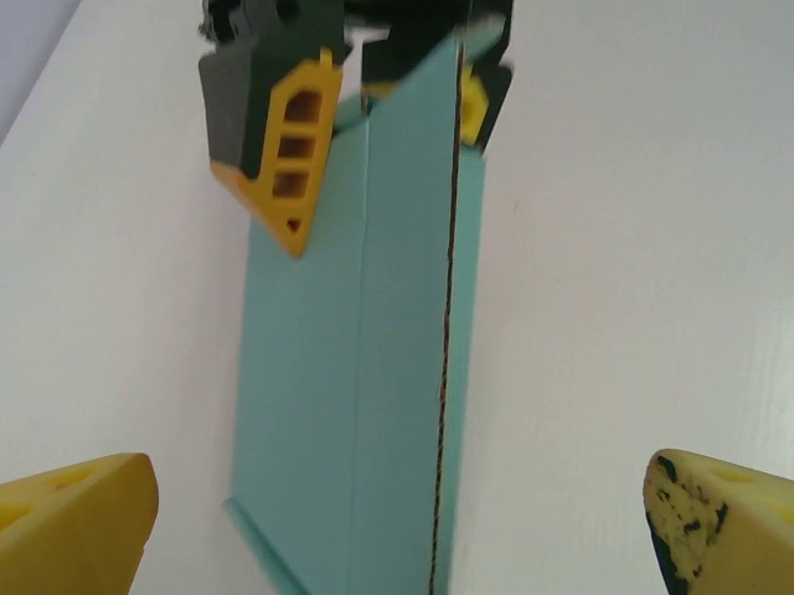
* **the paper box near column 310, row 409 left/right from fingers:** 3 cm left.
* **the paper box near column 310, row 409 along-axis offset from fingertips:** 5 cm.
